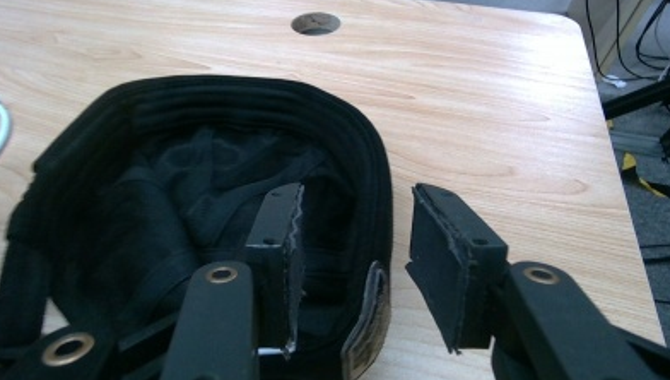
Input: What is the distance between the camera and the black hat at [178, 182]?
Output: 0.230 metres
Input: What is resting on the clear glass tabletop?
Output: The tabletop isn't clear glass but has a pale wood-grain look, and a black cap is resting on it.
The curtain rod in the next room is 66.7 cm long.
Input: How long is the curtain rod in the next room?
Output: The curtain rod is 66.7 cm long.
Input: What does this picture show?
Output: A black cap lies with its open side up on a light wood-grain table, with the two dark jaws of a gripper in front of it.
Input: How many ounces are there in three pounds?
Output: There are 48 ounces in three pounds.
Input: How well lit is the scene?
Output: The scene is brightly lit overall, though the dark areas show little detail.
